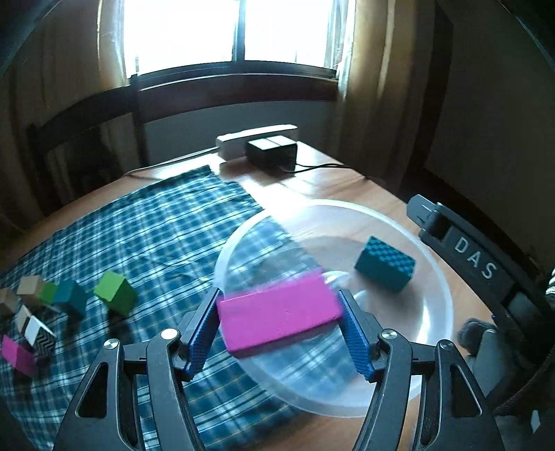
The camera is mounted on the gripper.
the surface at [99, 210] / the green cube at [116, 294] distance: 21.3 centimeters
the white power strip at [233, 148] depth: 37.1 centimeters
which farther the long magenta block at [278, 314] vs the green cube at [116, 294]: The green cube
the blue plaid cloth at [146, 222] depth from viewpoint: 25.1 centimeters
